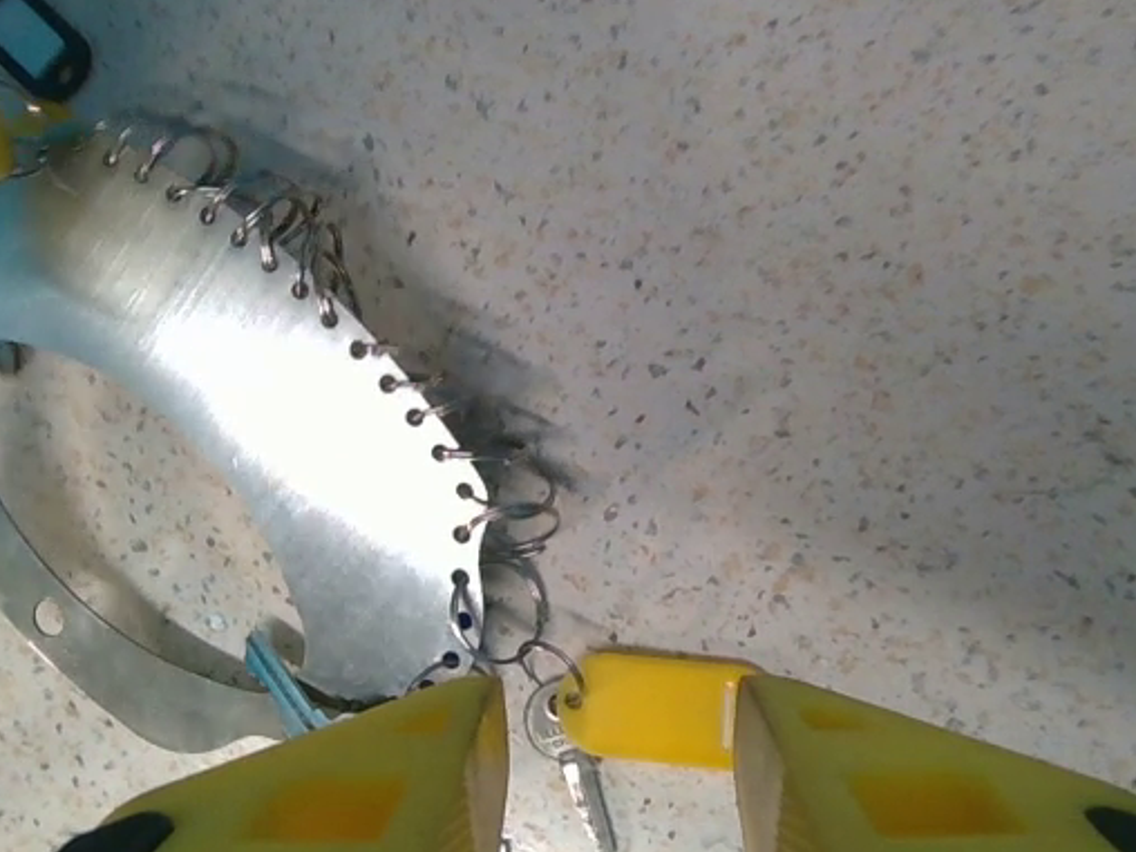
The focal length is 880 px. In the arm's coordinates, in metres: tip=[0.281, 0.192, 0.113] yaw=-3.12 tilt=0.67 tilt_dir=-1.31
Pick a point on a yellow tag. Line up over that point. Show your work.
Yellow tag: at (654, 710)
Spot straight below the gripper: (704, 637)
Offset right in the picture ≈ -0.011 m
Offset up in the picture ≈ -0.016 m
Picture right, in the arm's axes = (cos(yaw), sin(yaw)) = (cos(-3.12), sin(-3.12)) = (-1.000, -0.022)
Picture up, in the arm's axes = (-sin(yaw), cos(yaw)) = (0.022, -1.000)
Move = offset right × picture right + offset up × picture up = -0.011 × (-1.000, -0.022) + (-0.016) × (0.022, -1.000) = (0.011, 0.016) m
New position = tip + move = (0.281, 0.192) + (0.011, 0.016) = (0.292, 0.208) m
Length of the move = √(0.011² + 0.016²) = 0.019 m
Lined up to begin with (within 0.02 m)? 0.019 < 0.02, so yes
